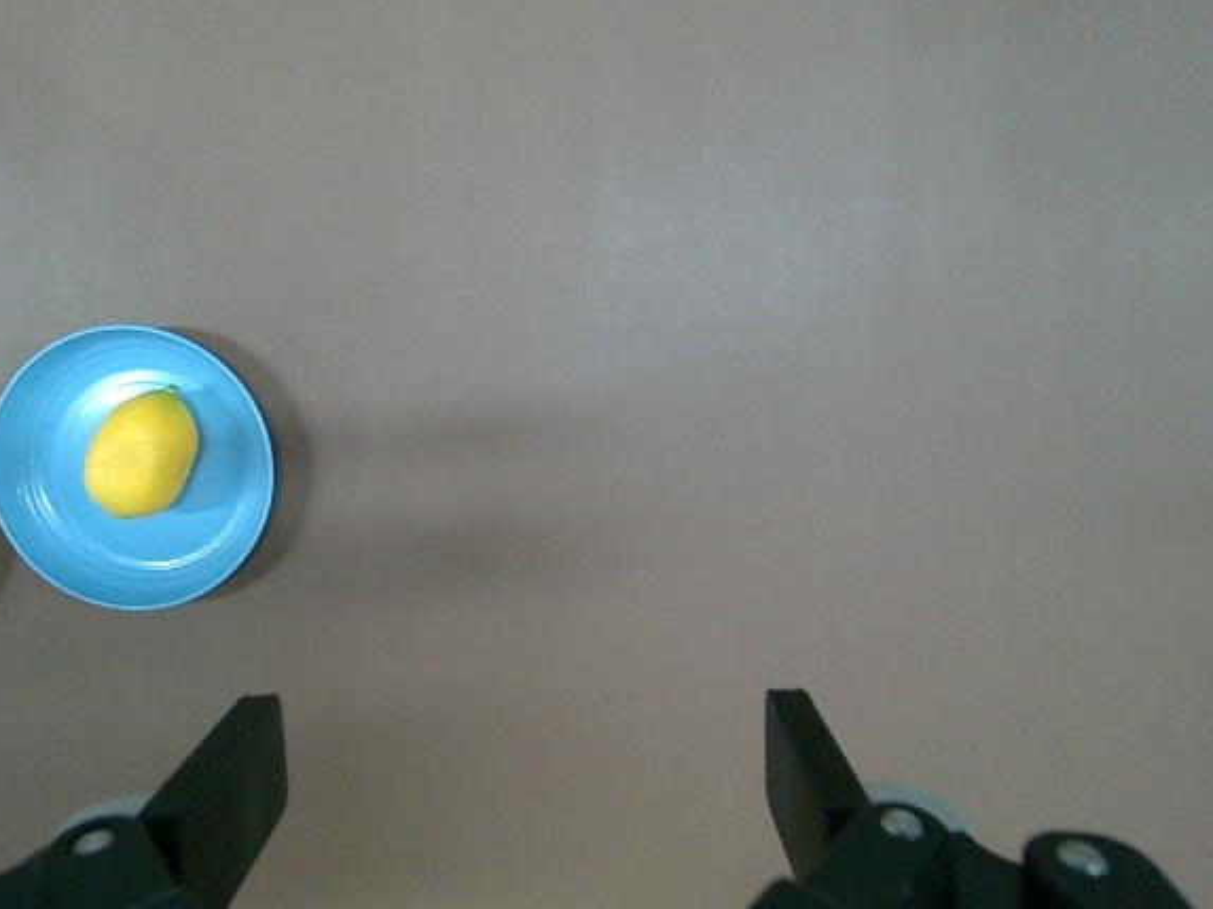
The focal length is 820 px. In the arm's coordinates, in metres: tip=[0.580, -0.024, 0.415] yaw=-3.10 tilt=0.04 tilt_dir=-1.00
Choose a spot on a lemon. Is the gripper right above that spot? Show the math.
Lemon: pixel (145, 443)
Where the gripper would land: (571, 439)
Gap right in the picture ~ -0.270 m
Gap up in the picture ~ 0.008 m
Picture right, in the arm's axes = (cos(yaw), sin(yaw)) = (cos(-3.10), sin(-3.10)) = (-0.999, -0.042)
Picture up, in the arm's axes = (-sin(yaw), cos(yaw)) = (0.042, -0.999)
Move = gap right * picture right + gap up * picture up = -0.270 * (-0.999, -0.042) + 0.008 * (0.042, -0.999) = (0.270, 0.003) m
Goal = tip + move = (0.580, -0.024) + (0.270, 0.003) = (0.850, -0.021) m
Length of the move = sqrt(0.270**2 + 0.003**2) = 0.270 m
Lined up (within 0.02 m)? 0.270 >= 0.02, so no
